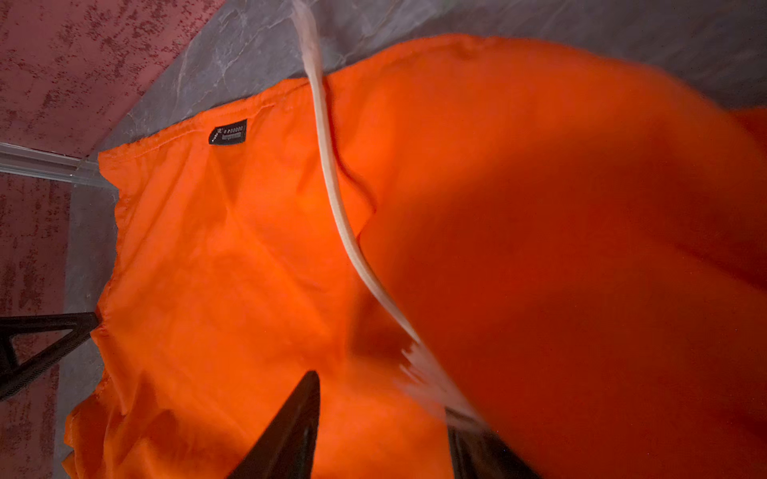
Which statement about distance from the camera is false: the small black label at (227,133) is nearer or the white drawstring at (332,174) is nearer?
[A] the small black label is nearer [B] the white drawstring is nearer
[A]
Without any mirroring error, which side of the gripper does the small black label at (227,133) show up on in the camera image, right or left?
[A] right [B] left
[B]
Suppose the image is cut in two down the middle and only the left piece is saved. Is the small black label at (227,133) in the saved piece?
[A] no [B] yes
[B]
Suppose someone stood far beyond both objects, looking straight back toward the camera. Which would be farther from them, the small black label at (227,133) or the white drawstring at (332,174)?
[A] the white drawstring [B] the small black label
[A]
